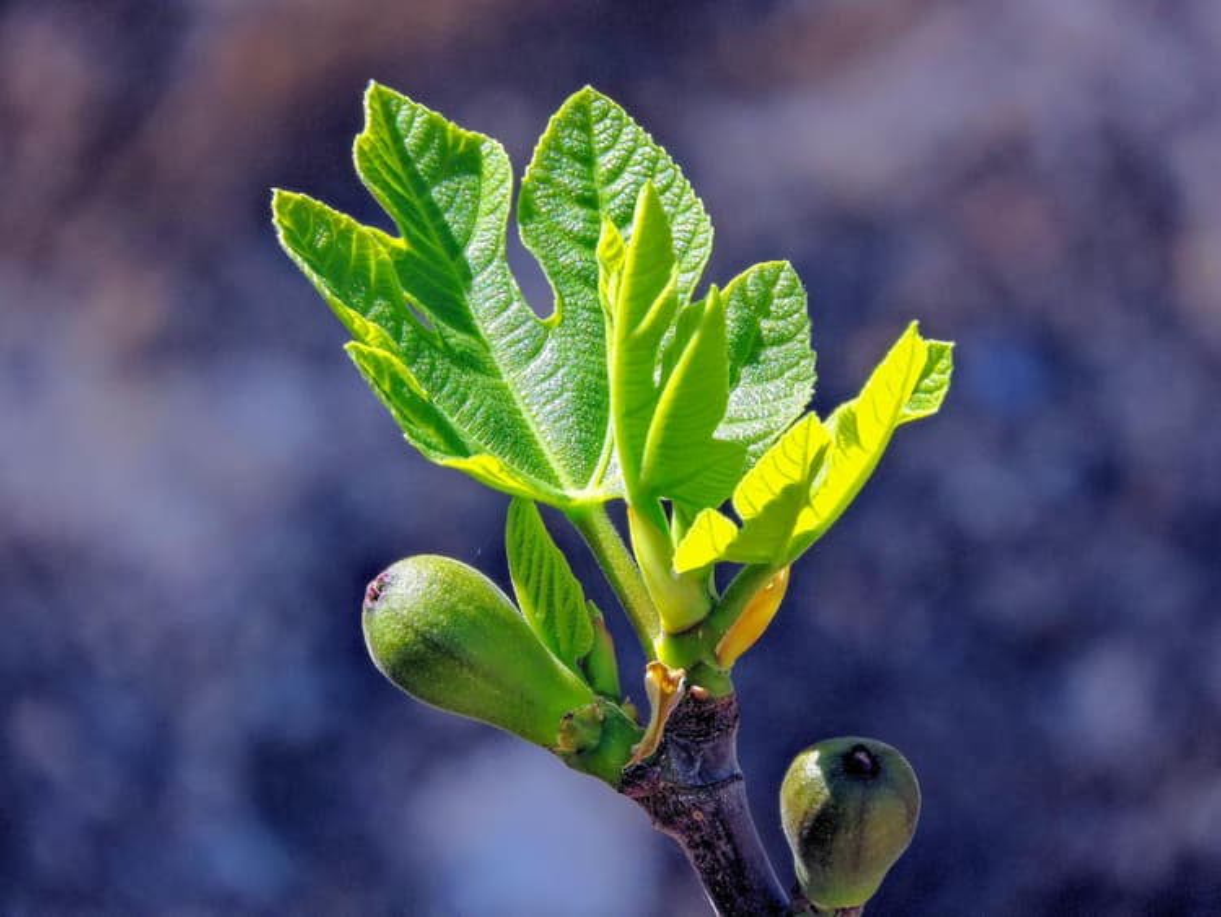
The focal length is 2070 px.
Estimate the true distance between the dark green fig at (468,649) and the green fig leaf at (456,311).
roughly 5.1 centimetres
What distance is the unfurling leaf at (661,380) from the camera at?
roughly 25.7 centimetres
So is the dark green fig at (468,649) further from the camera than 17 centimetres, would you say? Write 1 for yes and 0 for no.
1
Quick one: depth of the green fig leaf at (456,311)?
roughly 28.4 centimetres
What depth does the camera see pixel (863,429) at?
roughly 24.3 centimetres
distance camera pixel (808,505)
roughly 24.7 centimetres
